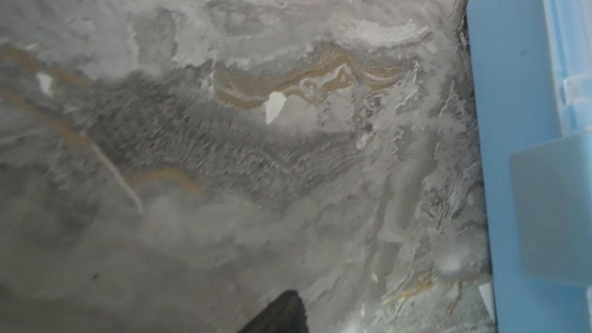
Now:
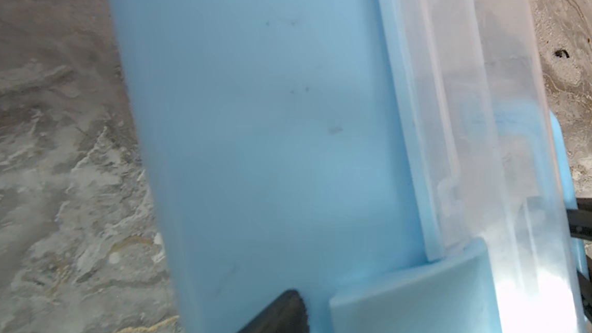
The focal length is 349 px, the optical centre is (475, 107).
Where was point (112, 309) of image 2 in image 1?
[474, 249]
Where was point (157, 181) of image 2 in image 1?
moved
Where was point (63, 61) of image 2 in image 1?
[426, 23]
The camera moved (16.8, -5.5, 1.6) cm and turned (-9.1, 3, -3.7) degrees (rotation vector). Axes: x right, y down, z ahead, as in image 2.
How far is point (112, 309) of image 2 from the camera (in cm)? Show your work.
Match in image 1: (474, 249)
Lens distortion: small, but non-square pixels can throw off triangulation
Depth by eye ≈ 17.4 cm
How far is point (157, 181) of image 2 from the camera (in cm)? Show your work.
Match in image 1: it moved, so can't triangulate
Depth by eye ≈ 8.8 cm
